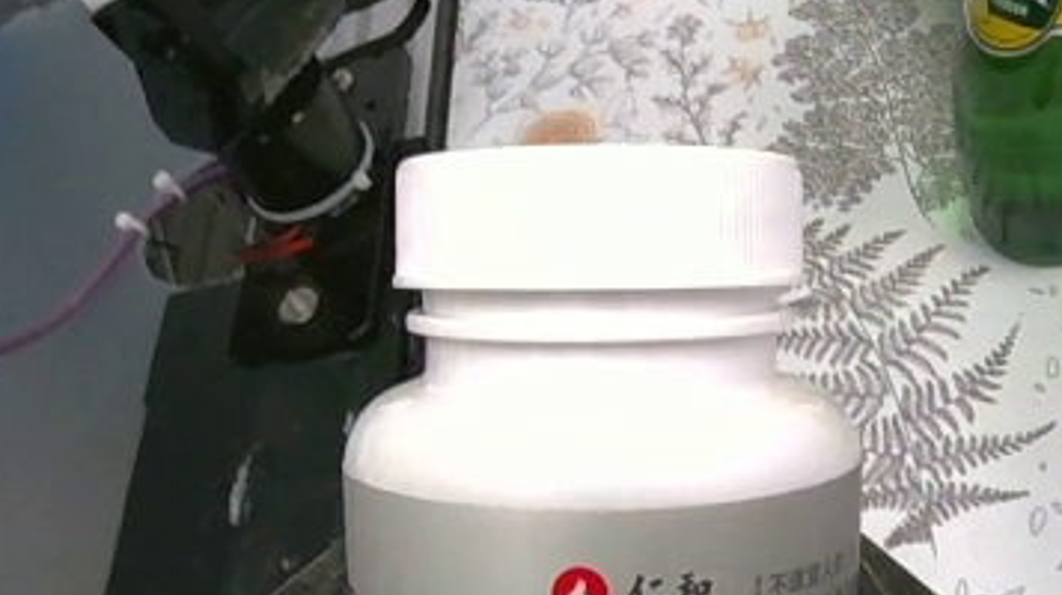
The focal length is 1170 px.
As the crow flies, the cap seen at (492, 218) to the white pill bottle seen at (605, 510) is 1in.
